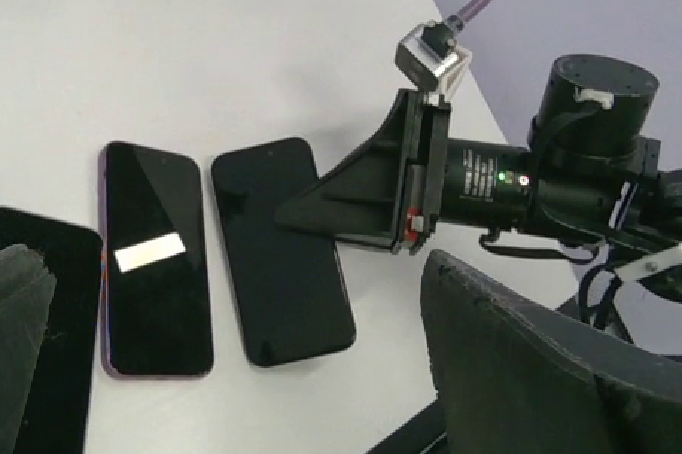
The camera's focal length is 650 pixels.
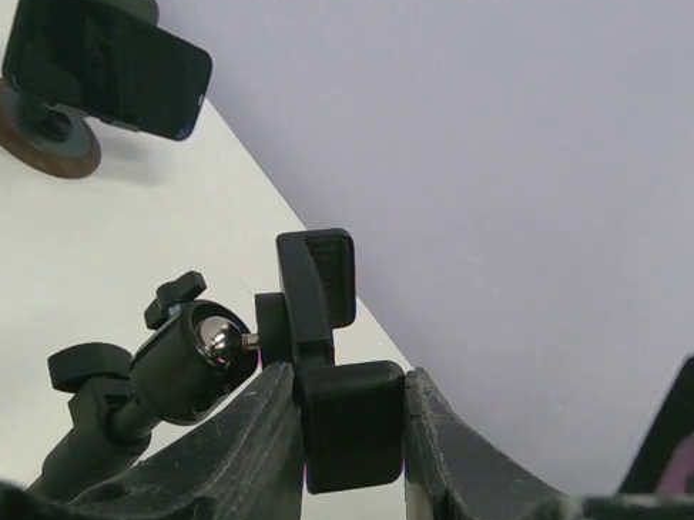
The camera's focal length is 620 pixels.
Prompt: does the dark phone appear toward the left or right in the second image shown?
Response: left

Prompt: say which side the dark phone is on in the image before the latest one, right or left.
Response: left

